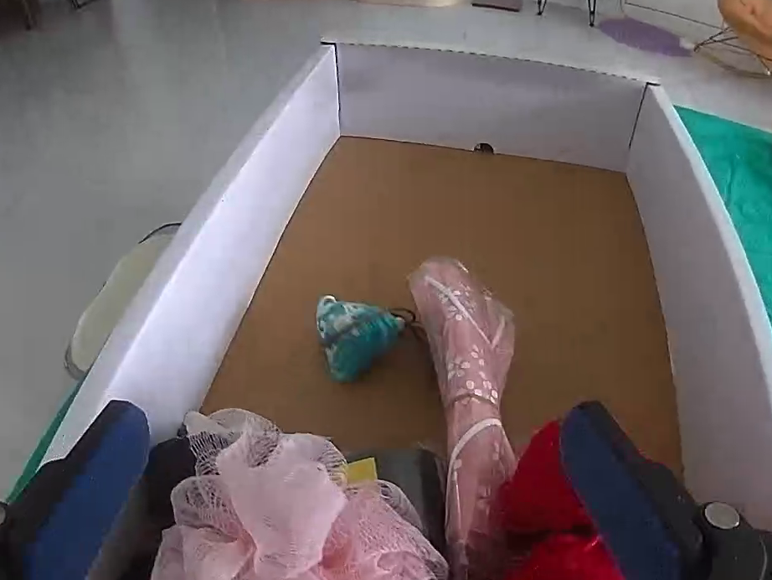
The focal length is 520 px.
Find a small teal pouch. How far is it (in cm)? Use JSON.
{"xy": [353, 334], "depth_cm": 29.2}
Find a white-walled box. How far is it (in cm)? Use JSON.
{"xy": [722, 322], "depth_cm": 23.3}
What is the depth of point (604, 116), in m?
0.403
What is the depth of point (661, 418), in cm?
26.3
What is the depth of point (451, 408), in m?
0.229
